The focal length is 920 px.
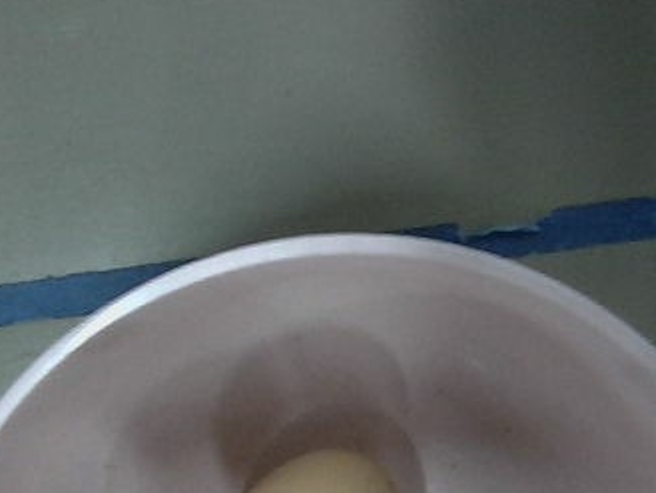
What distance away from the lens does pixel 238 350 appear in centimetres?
19.8

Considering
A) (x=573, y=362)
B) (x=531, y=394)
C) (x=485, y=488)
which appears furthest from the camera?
(x=485, y=488)

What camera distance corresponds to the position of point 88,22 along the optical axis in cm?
21.4

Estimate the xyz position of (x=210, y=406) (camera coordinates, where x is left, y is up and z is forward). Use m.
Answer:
(0.027, -0.036, 0.206)

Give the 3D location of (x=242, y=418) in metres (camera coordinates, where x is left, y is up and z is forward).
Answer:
(0.020, -0.039, 0.210)

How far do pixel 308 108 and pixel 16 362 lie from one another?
3.58 inches

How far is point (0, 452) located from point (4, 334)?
0.067m

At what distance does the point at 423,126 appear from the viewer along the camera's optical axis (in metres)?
0.215

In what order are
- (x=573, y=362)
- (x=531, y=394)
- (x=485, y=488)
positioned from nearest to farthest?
(x=573, y=362), (x=531, y=394), (x=485, y=488)

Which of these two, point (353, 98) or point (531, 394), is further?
point (353, 98)

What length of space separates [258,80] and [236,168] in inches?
0.80

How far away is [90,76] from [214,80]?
0.093ft

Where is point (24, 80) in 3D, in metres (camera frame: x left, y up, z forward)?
(0.069, 0.038, 0.214)

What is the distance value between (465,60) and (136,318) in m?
0.103

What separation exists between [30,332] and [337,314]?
78mm

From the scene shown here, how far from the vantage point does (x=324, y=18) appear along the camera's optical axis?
0.704 feet

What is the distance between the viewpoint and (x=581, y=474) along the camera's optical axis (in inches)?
7.45

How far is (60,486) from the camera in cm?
18.2

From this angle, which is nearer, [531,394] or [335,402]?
[531,394]

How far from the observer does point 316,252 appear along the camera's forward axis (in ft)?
0.491

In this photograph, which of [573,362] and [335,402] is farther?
[335,402]

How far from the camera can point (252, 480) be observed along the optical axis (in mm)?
212

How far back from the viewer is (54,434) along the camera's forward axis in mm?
170
